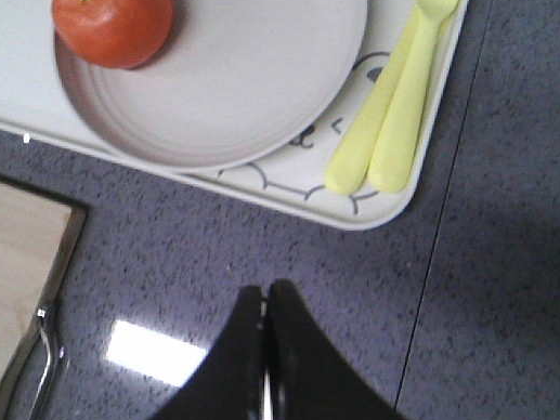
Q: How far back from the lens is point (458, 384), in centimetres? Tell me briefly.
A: I'd estimate 29.2 cm.
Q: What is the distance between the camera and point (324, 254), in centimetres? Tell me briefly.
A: Approximately 31.3 cm.
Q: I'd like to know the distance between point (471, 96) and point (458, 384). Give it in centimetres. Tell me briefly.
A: 15.9 cm
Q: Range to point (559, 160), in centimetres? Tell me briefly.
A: I'd estimate 29.7 cm.
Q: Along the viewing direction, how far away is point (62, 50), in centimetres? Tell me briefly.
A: Around 32.8 cm.
